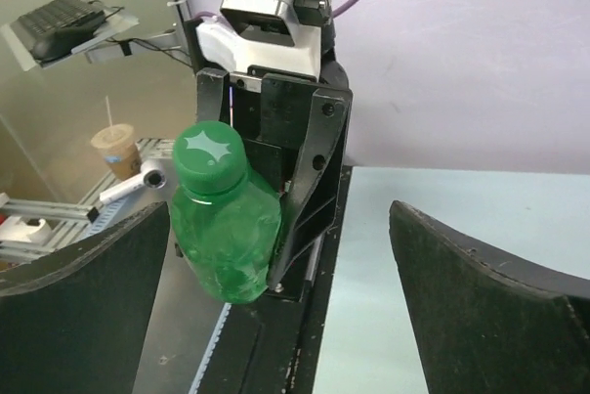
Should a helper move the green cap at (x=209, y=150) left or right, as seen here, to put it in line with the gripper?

right

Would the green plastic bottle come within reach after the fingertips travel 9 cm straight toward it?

yes

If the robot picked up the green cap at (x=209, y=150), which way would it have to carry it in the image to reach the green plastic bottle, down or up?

down

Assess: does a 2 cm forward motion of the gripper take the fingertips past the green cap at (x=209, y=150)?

no

